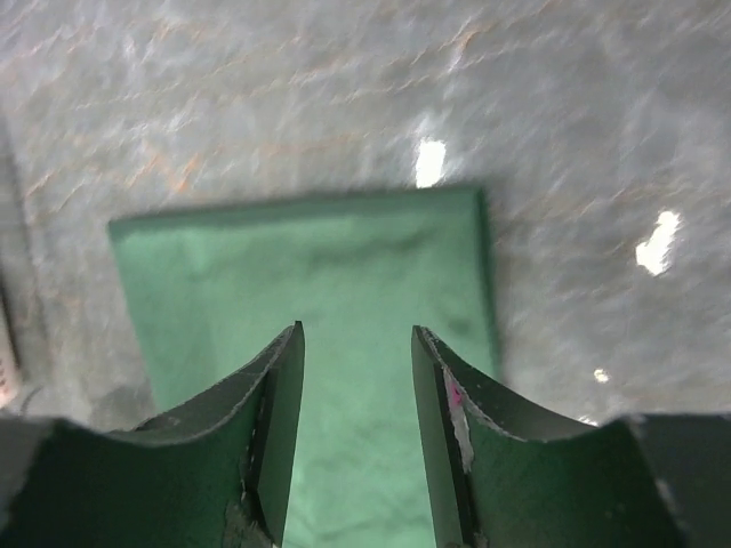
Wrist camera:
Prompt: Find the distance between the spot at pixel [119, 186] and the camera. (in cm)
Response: 29.3 cm

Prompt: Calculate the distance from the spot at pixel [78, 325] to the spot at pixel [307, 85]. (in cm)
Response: 29.6 cm

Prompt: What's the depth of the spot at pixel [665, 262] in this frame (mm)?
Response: 160 mm

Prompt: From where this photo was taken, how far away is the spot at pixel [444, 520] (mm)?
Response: 92 mm

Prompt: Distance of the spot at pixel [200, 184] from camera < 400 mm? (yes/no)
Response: Yes

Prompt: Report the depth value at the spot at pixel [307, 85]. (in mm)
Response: 208 mm

